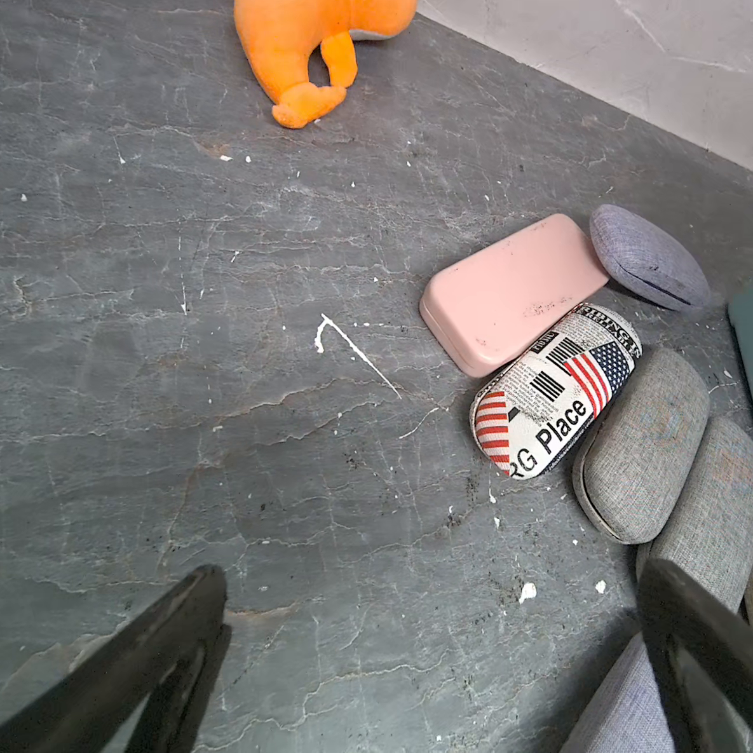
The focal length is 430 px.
Q: How far must the arm move sideways so the gripper is aligned with the pink case located at [497, 298]?
A: 4.3 centimetres to the right
Q: How far is the pink case located at [497, 298] beyond where the jaws currently end, along the gripper axis?
A: 21.1 centimetres
